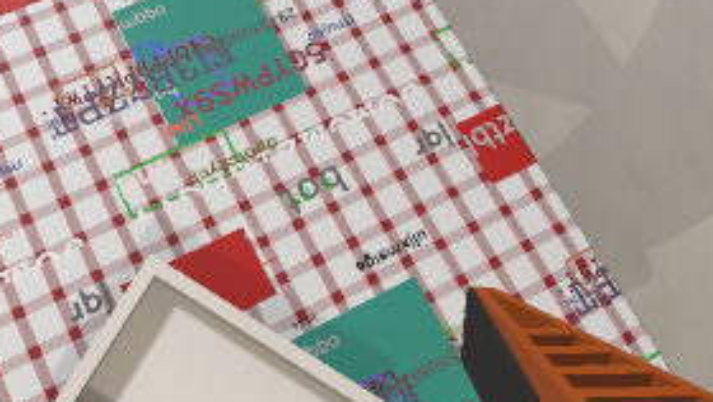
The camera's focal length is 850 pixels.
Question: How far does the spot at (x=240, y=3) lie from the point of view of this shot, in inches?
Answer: roughly 15.0 in

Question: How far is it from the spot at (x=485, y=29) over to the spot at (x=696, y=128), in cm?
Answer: roughly 28.6 cm

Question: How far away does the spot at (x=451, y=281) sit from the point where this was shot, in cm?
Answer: roughly 37.0 cm

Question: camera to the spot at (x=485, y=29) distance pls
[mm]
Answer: roughly 1014 mm

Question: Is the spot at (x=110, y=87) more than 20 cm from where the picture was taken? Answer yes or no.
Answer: yes

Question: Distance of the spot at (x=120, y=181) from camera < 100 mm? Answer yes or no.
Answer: no

